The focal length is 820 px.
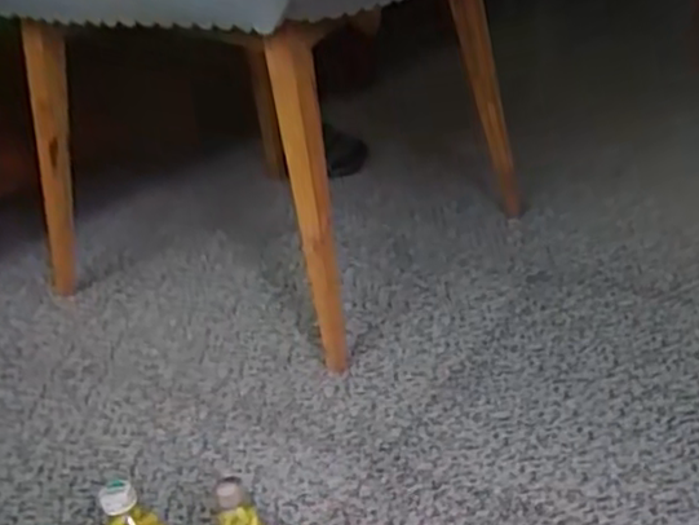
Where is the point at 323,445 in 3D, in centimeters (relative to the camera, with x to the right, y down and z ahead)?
(-3.7, 26.4, 117.5)

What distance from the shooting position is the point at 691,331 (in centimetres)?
130.6

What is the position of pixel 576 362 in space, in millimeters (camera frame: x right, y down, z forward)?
(362, 159, 1268)

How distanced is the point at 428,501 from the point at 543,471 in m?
0.164

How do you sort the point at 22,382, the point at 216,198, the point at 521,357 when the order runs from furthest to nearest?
the point at 216,198
the point at 22,382
the point at 521,357

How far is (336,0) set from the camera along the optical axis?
1.094 m

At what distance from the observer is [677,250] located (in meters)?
1.526

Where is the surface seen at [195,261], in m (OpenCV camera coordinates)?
(-0.335, 0.003, 1.879)

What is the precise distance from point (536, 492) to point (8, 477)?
0.746 m

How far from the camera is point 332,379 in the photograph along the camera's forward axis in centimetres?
131.3

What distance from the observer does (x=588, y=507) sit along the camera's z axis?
991mm

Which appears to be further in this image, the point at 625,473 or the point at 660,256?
the point at 660,256

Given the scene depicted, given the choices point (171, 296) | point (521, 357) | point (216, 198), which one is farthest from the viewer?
point (216, 198)

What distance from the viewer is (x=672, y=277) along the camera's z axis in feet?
4.728

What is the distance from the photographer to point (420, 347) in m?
1.367

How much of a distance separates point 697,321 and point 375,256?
2.169ft

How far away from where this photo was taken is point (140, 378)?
139.5 cm

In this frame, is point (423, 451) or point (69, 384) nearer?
point (423, 451)

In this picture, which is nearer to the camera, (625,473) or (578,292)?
(625,473)

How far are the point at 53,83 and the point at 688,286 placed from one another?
120.9 centimetres

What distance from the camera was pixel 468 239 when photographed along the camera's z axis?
1.681m

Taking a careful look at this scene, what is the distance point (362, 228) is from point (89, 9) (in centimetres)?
75.6

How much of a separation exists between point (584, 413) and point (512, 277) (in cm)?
41.5
